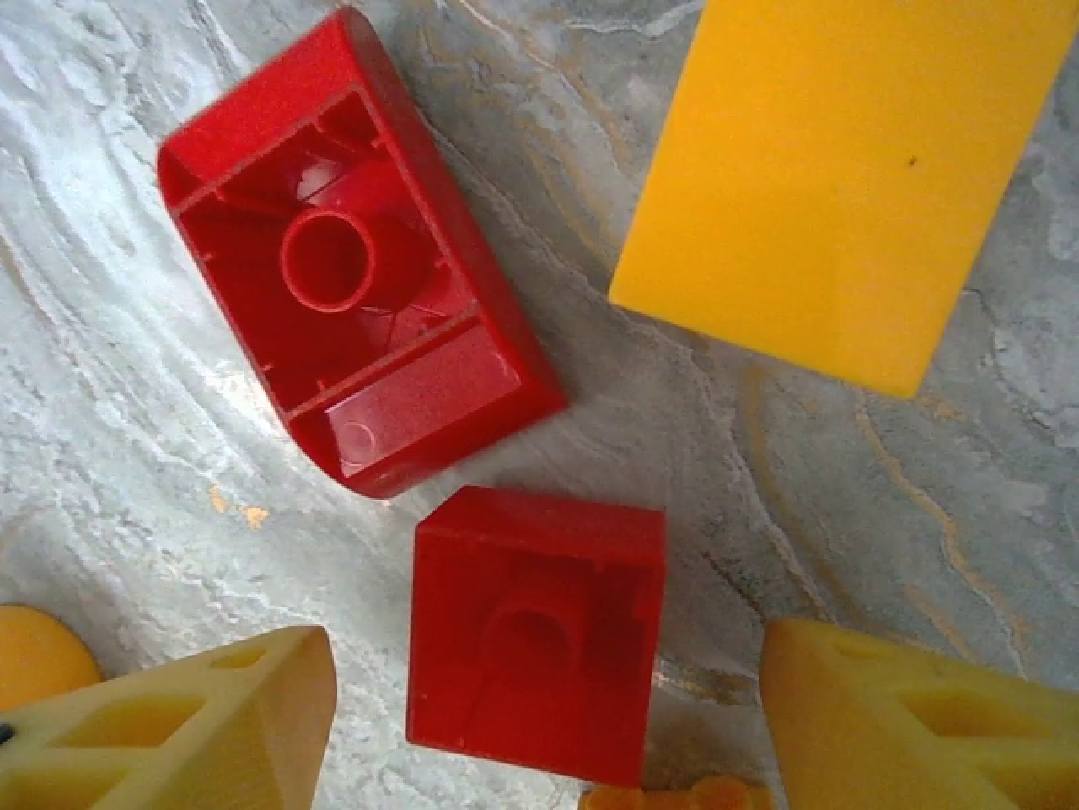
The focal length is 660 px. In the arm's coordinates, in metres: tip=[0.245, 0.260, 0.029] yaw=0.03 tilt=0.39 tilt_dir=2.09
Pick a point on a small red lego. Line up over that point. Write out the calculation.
Small red lego: at (536, 633)
Going straight down, the gripper lands at: (549, 655)
Gap right in the image ≈ -0.001 m
Gap up in the image ≈ 0.006 m
Image right, in the arm's axes = (cos(yaw), sin(yaw)) = (cos(0.03), sin(0.03)) = (1.000, 0.030)
Image up, in the arm's axes = (-sin(yaw), cos(yaw)) = (-0.030, 1.000)
Move = gap right * image right + gap up * image up = -0.001 * (1.000, 0.030) + 0.006 * (-0.030, 1.000) = (-0.001, 0.006) m
Target = tip + move = (0.245, 0.260) + (-0.001, 0.006) = (0.244, 0.266) m
Distance to move = sqrt((-0.001)^2 + 0.006^2) = 0.006 m
Lined up before moving (within 0.02 m)? 0.006 < 0.02, so yes
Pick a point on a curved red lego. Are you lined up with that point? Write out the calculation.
Curved red lego: at (356, 346)
Going straight down, the gripper lands at: (549, 655)
Gap right in the image ≈ -0.027 m
Gap up in the image ≈ 0.044 m
Image right, in the arm's axes = (cos(yaw), sin(yaw)) = (cos(0.03), sin(0.03)) = (1.000, 0.030)
Image up, in the arm's axes = (-sin(yaw), cos(yaw)) = (-0.030, 1.000)
Move = gap right * image right + gap up * image up = -0.027 * (1.000, 0.030) + 0.044 * (-0.030, 1.000) = (-0.028, 0.043) m
Target = tip + move = (0.245, 0.260) + (-0.028, 0.043) = (0.217, 0.303) m
Distance to move = sqrt((-0.028)^2 + 0.043^2) = 0.051 m
Lined up (within 0.02 m)? 0.051 >= 0.02, so no
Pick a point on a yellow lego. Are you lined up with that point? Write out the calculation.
Yellow lego: at (843, 169)
Going straight down, the gripper lands at: (549, 655)
Gap right in the image ≈ 0.033 m
Gap up in the image ≈ 0.060 m
Image right, in the arm's axes = (cos(yaw), sin(yaw)) = (cos(0.03), sin(0.03)) = (1.000, 0.030)
Image up, in the arm's axes = (-sin(yaw), cos(yaw)) = (-0.030, 1.000)
Move = gap right * image right + gap up * image up = 0.033 * (1.000, 0.030) + 0.060 * (-0.030, 1.000) = (0.031, 0.061) m
Target = tip + move = (0.245, 0.260) + (0.031, 0.061) = (0.276, 0.321) m
Distance to move = sqrt(0.031^2 + 0.061^2) = 0.068 m
Lined up (within 0.02 m)? 0.068 >= 0.02, so no
